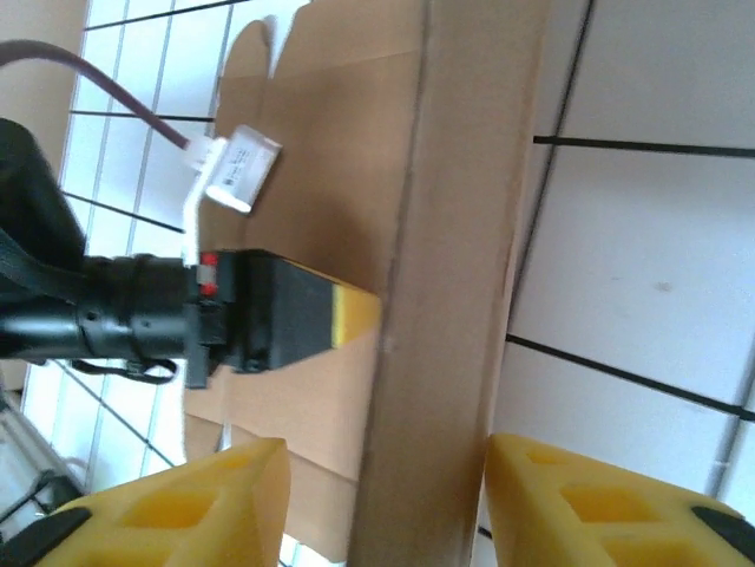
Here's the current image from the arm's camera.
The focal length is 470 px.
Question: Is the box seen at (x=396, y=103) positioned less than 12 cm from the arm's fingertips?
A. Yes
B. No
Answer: B

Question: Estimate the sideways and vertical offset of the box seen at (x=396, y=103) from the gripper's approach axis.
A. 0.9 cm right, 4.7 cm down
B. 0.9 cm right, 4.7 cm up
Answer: B

